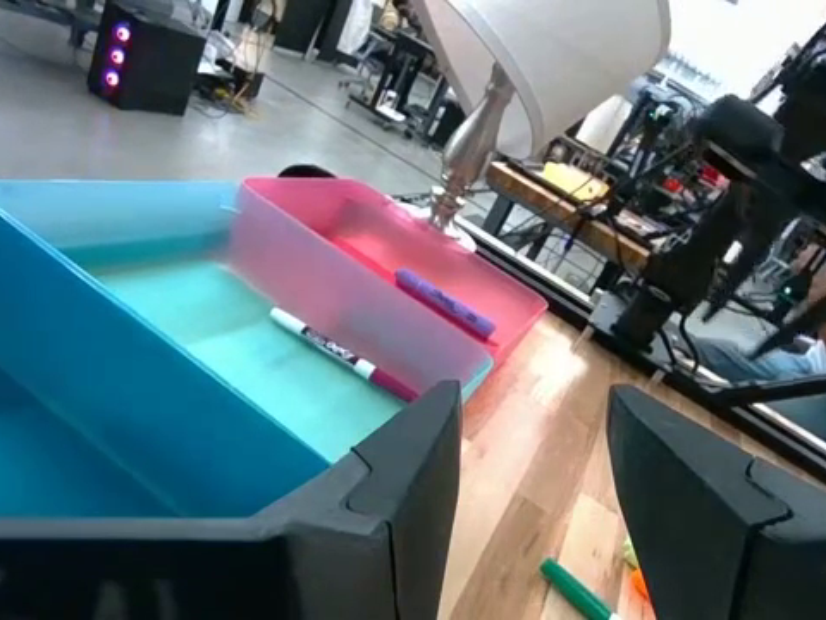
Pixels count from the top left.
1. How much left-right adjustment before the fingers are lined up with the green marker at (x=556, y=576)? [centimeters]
Probably 2.6 cm to the right.
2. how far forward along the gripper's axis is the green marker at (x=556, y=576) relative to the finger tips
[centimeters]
Looks like 15.9 cm.
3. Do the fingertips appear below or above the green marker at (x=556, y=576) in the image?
The fingertips appear above the green marker at (x=556, y=576) in the image.
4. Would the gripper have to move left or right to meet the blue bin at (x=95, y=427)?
Left, no doubt.
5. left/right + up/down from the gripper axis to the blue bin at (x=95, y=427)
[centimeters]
Move the gripper 19.8 cm to the left and 8.3 cm down.
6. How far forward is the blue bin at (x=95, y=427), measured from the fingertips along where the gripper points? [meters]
Estimated 0.129 m.
